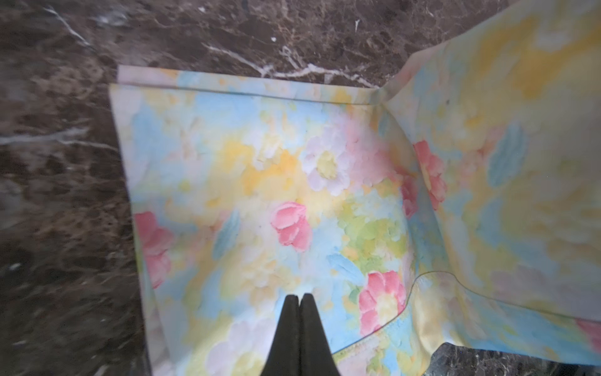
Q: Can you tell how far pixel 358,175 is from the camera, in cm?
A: 18.3 cm
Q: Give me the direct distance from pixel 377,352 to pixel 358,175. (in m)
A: 0.134 m
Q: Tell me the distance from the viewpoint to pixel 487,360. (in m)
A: 0.225 m
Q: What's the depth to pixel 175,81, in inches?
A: 5.5 in
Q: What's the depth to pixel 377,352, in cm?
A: 16.7 cm
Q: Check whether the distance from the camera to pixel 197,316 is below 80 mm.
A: no
